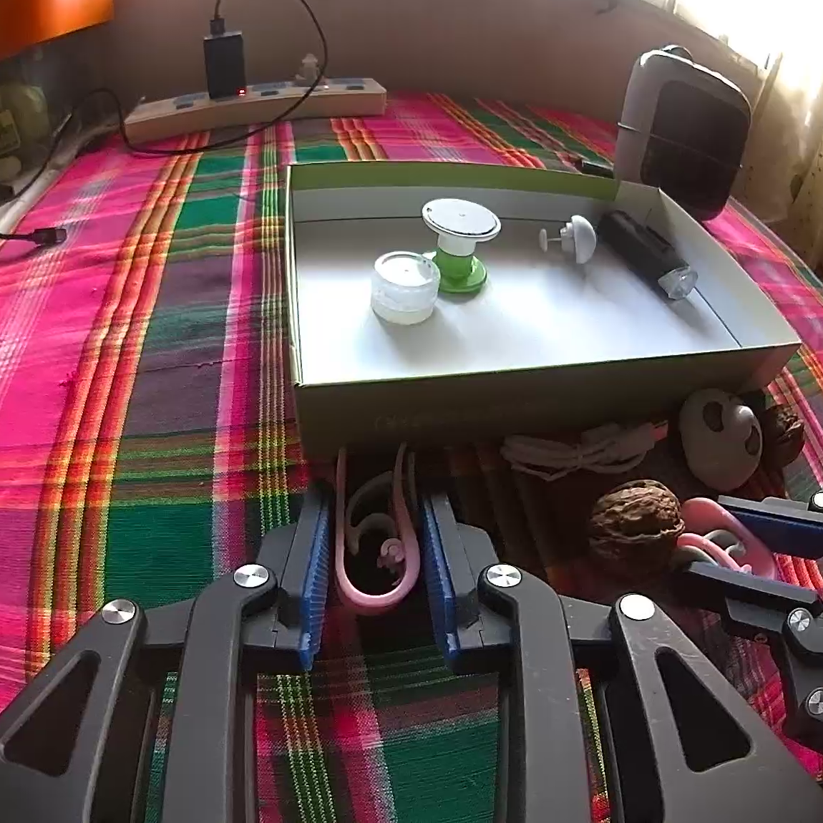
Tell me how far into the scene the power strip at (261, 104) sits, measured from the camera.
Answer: About 33.9 cm.
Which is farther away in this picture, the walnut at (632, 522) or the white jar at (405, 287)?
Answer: That's the white jar.
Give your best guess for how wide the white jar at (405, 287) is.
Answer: roughly 2.6 cm
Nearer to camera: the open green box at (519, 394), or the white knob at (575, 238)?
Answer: Looks like the open green box.
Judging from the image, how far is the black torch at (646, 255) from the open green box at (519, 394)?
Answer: My estimate is 15.5 cm.
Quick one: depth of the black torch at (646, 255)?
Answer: 20.5 cm.
